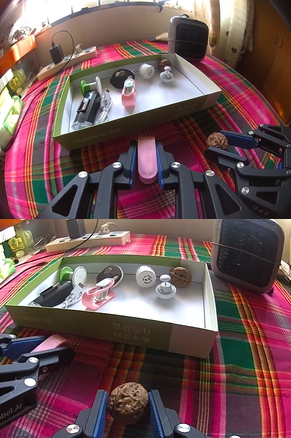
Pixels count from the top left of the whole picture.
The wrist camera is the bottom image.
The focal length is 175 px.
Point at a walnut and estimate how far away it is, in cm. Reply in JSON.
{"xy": [128, 406], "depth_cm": 10.5}
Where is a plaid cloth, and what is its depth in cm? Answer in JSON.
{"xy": [269, 374], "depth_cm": 13.0}
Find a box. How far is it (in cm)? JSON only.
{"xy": [141, 331], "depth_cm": 14.5}
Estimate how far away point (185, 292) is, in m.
0.216
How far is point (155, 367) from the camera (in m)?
0.149
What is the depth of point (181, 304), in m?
0.200
